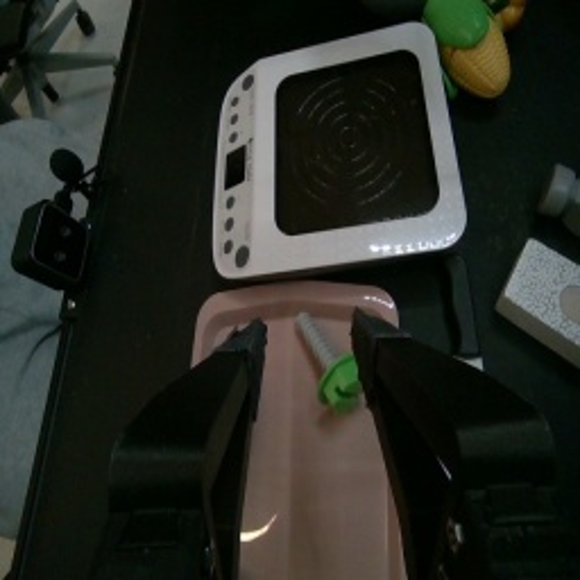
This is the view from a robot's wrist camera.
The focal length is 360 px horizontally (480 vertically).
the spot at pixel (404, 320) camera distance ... 26.2 centimeters
